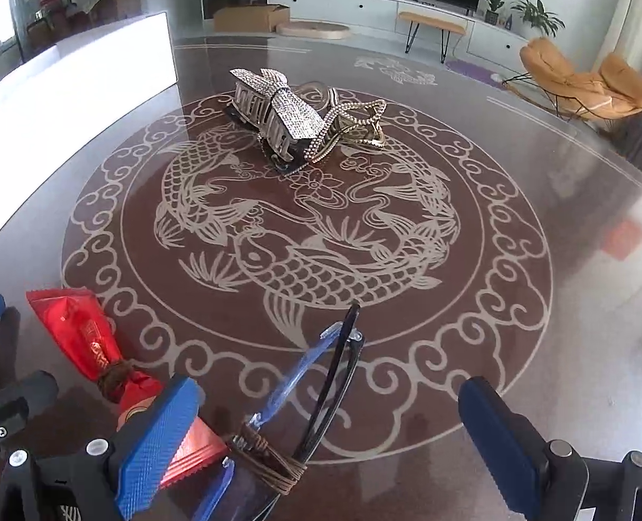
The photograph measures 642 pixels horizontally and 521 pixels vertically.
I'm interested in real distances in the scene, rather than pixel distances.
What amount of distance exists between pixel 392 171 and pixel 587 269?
0.170 meters

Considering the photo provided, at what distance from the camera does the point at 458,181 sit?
0.754 ft

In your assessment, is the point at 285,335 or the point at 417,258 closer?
the point at 285,335

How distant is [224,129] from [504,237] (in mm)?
238

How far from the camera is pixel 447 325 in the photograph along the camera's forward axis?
15.6 cm

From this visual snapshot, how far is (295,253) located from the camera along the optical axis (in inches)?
7.07

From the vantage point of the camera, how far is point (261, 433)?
4.80 inches

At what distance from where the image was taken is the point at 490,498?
102 mm

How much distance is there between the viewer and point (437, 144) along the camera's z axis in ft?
0.858

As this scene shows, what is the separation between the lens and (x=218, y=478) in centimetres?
10.4

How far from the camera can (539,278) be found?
0.584 ft

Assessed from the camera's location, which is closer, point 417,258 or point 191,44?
point 417,258

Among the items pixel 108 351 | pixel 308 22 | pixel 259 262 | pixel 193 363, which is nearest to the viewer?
pixel 108 351

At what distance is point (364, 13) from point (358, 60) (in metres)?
2.464

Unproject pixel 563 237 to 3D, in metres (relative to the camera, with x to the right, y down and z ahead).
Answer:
(0.190, -0.022, 0.205)

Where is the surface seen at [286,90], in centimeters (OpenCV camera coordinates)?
(-2.3, -11.5, 19.8)

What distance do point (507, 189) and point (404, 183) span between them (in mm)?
93
